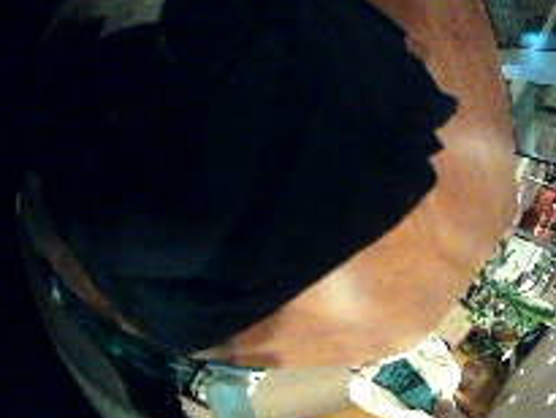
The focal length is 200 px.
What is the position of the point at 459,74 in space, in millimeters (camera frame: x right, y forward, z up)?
(194, 136, 159)

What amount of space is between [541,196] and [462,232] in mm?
5111

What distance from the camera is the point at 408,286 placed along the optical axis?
298 millimetres

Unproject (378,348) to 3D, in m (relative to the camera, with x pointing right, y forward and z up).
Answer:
(0.189, 0.394, -0.336)

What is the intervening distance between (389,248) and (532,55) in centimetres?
83.9

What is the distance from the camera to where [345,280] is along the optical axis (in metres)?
0.25

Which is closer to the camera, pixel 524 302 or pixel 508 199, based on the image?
pixel 508 199

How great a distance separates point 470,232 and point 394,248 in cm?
23.1

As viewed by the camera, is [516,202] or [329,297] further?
[516,202]

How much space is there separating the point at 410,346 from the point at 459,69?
71.6 centimetres

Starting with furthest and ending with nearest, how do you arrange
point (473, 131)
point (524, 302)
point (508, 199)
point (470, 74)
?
point (524, 302)
point (508, 199)
point (473, 131)
point (470, 74)

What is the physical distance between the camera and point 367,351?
0.38m

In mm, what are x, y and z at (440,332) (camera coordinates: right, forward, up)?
(2791, 2863, -2671)

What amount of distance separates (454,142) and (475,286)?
117.3 centimetres

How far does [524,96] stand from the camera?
428 mm

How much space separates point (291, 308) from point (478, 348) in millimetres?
7233

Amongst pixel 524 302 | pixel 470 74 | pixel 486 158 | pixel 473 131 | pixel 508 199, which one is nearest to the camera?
pixel 470 74

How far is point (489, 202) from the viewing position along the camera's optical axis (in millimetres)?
264

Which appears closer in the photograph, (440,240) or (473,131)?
(473,131)

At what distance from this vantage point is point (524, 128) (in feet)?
1.67

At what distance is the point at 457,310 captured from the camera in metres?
2.64

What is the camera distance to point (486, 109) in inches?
6.37

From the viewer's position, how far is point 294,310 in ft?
0.82
